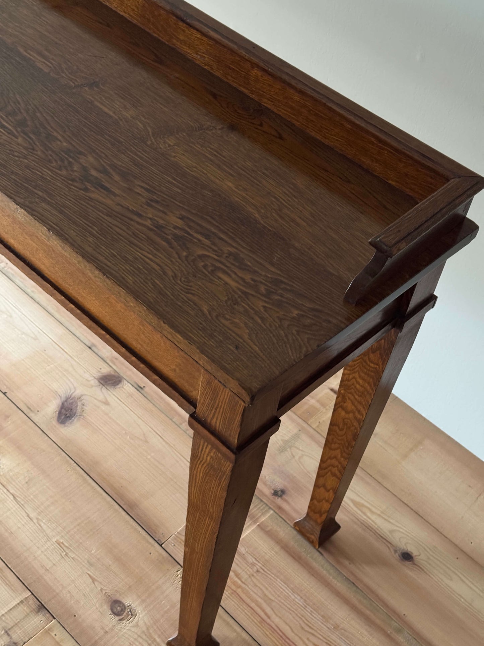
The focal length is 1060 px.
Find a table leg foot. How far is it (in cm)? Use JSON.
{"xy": [317, 530], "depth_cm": 208.8}
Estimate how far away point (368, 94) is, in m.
2.07
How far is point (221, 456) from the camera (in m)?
1.50
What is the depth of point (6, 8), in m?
1.90
